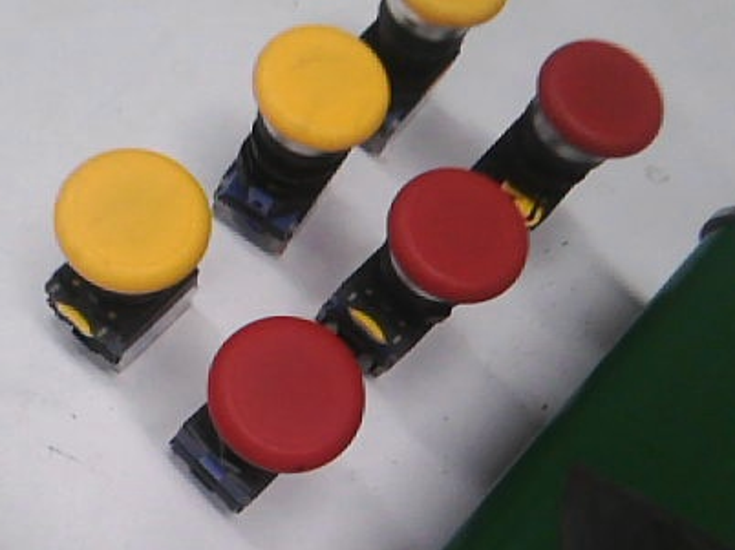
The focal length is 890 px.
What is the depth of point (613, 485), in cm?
9.9
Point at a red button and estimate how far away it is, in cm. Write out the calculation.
Location: (286, 386)
Endpoints: (286, 317), (286, 472)
Size in pixels = 472 − 317 = 155 px
True size ≈ 3.8 cm
Distance = focal length × true size ÷ size in pixels = 890 × 3.8 ÷ 155 = 21.8 cm
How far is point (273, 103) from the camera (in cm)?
23.8
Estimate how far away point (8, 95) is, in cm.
30.2
